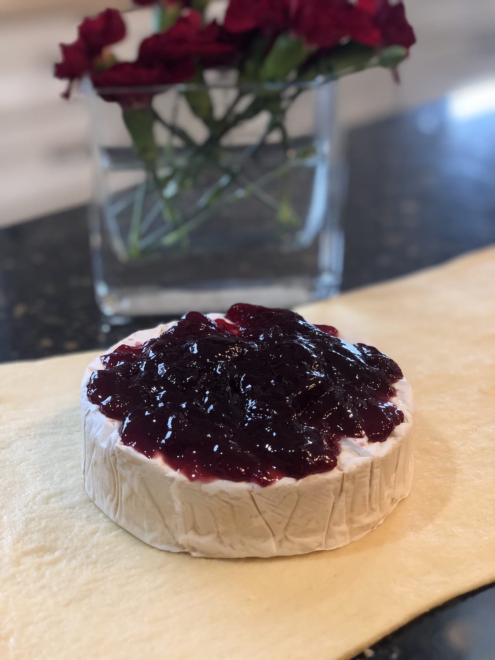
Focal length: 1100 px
When you look at this photo, can you tell me which of the two, the glass vase @ (x=215, y=198) or the berry jam topping @ (x=246, y=396), is positioned farther away from the camera that took it?
The glass vase
When you look at this photo, can you tell me which of the two, the brie cheese @ (x=245, y=501) or the dark red flower @ (x=137, y=81), is positioned farther away from the camera that took it?
The dark red flower
When you look at this photo, can you tell me which of the two, the green flower stem @ (x=206, y=160) or the wheel of brie @ (x=245, y=435), is positioned farther away from the camera that took it?
The green flower stem
When you look at this photo, can you tell me which of the two, the spot at (x=236, y=200) or the spot at (x=101, y=404), is positioned farther away from the camera that took it?
The spot at (x=236, y=200)
